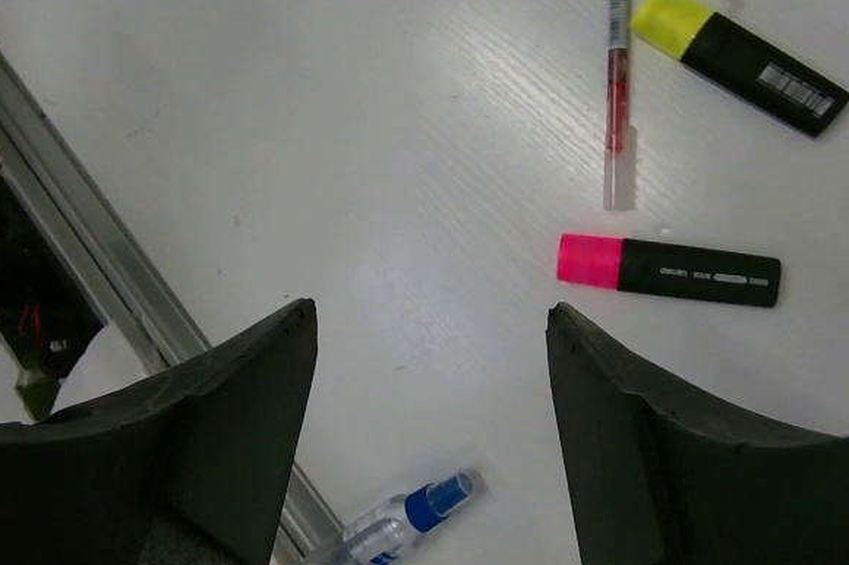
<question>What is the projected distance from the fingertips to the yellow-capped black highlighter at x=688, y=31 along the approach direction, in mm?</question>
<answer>175 mm.</answer>
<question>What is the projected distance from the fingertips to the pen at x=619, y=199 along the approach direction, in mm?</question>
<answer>132 mm.</answer>
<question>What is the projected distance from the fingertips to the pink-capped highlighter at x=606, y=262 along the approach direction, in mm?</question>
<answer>99 mm.</answer>
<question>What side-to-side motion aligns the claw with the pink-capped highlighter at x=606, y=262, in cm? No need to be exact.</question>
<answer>Right 8 cm.</answer>
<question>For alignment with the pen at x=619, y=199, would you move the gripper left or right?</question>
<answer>Right.</answer>
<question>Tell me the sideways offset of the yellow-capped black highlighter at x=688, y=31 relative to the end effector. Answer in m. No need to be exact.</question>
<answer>Right 0.12 m.</answer>
